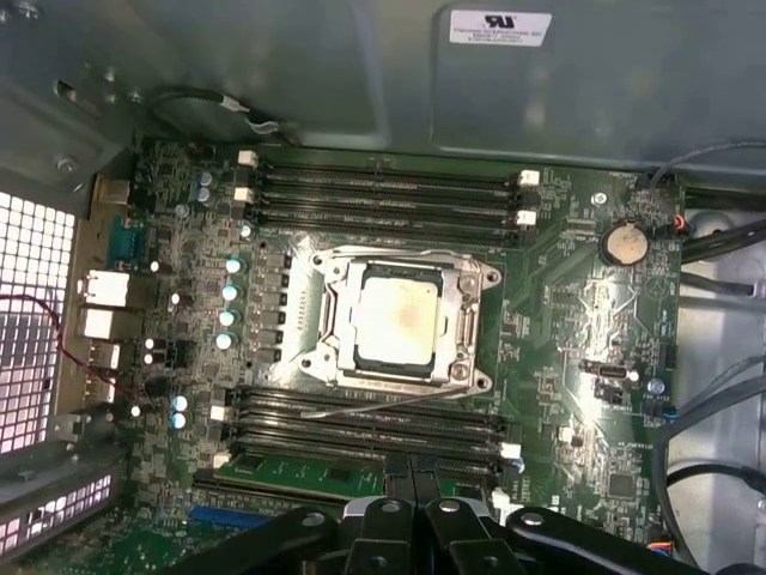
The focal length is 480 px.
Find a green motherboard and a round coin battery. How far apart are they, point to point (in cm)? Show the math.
Green motherboard: at (575, 312), depth ≈ 24.7 cm
Round coin battery: at (624, 243), depth ≈ 24.2 cm
Offset across the image ≈ 4.2 cm
Depth offset = 24.7 - 24.2 = 0.5 cm
Straight-line distance = √(offset across the image² + depth offset²) = √(4.2² + 0.5²) = 4.2 cm
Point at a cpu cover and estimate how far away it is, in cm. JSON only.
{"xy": [467, 314], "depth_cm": 24.6}
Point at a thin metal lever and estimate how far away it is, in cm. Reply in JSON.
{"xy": [359, 407], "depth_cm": 25.1}
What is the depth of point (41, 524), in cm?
20.4
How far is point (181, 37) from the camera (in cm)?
17.6
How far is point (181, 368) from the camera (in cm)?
26.3
